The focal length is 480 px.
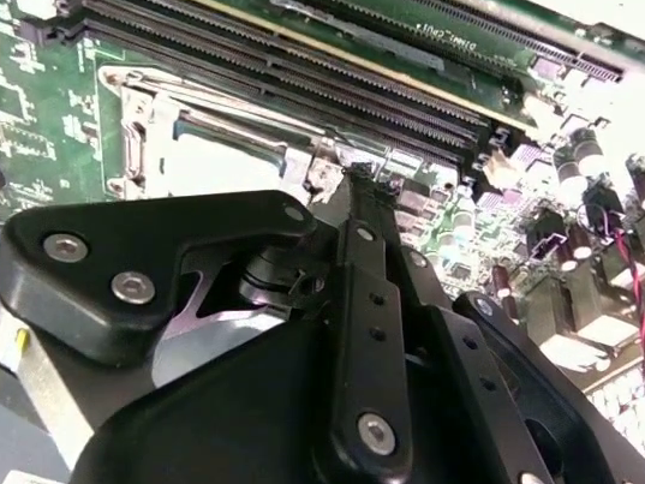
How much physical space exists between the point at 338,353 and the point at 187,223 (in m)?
0.039

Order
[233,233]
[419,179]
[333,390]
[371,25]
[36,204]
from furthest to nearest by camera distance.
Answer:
[36,204] > [419,179] > [371,25] > [233,233] > [333,390]

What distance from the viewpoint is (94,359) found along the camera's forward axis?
70 mm

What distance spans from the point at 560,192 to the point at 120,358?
0.500 ft

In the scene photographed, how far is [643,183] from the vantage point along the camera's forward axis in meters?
0.153

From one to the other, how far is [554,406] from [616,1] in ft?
0.243

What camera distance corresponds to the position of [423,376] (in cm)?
8.8

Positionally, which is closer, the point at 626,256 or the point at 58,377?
the point at 58,377

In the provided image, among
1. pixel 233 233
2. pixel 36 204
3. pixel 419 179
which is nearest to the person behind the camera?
pixel 233 233

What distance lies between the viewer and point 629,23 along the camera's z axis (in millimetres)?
61

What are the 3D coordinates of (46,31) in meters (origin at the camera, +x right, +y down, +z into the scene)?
(-0.082, -0.062, 0.138)

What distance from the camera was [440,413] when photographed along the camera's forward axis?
81 millimetres

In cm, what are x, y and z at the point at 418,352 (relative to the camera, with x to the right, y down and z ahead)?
(1.9, 2.2, 9.5)

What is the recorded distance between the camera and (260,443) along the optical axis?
0.063m

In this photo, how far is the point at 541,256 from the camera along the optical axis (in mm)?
176

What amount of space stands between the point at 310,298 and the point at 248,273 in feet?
0.050

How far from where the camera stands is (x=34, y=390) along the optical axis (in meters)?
0.073

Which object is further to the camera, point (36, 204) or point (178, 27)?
point (36, 204)

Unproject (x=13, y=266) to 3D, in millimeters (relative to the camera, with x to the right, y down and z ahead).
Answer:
(-44, 3, 68)

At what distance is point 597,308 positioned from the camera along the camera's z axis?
0.171 metres

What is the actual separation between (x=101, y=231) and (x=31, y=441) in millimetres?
167

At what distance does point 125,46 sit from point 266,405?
5.21 inches

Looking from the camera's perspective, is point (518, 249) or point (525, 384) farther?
point (518, 249)
